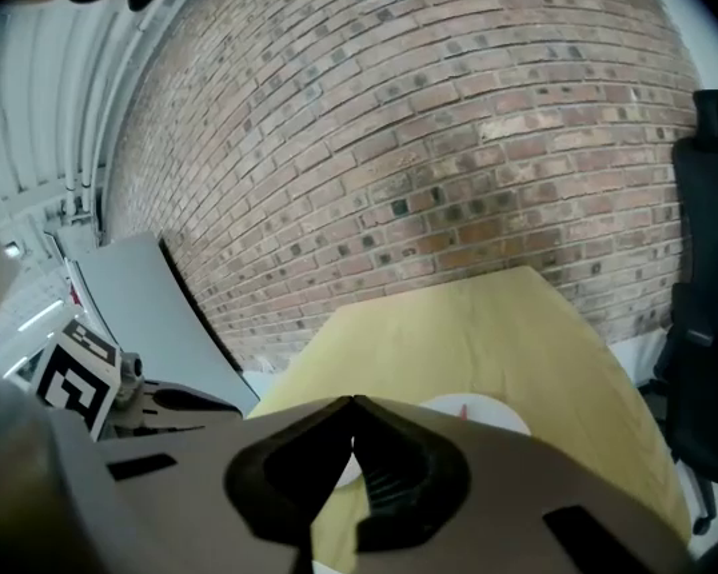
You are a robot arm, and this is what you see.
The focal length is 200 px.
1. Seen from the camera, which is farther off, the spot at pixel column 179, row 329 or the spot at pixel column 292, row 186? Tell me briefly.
The spot at pixel column 179, row 329 is further.
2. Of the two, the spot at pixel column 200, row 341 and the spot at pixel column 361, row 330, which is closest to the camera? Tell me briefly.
Going with the spot at pixel column 361, row 330.
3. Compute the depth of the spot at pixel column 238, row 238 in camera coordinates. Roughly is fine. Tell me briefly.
30 in.
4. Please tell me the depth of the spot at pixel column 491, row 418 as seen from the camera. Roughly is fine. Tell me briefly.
7 in, roughly.
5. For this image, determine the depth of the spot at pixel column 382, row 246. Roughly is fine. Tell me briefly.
23 in, roughly.
